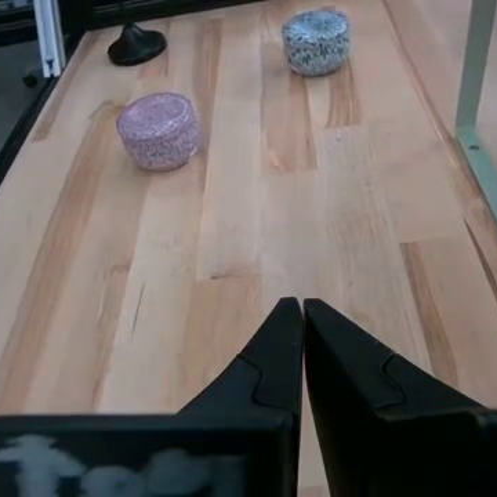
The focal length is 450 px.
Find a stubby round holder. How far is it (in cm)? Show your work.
Position in the image: (316, 28)
Opposite edges: (285, 47), (349, 38)
Size in pixels = √((349 − 285)² + (47 − 38)²) = 65 px
Physical size ≈ 5.8 cm
Distance = focal length × physical size ÷ size in pixels = 450 × 5.8 ÷ 65 = 40.2 cm
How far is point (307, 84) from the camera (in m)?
0.418
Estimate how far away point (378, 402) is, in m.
0.060
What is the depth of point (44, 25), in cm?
51.6
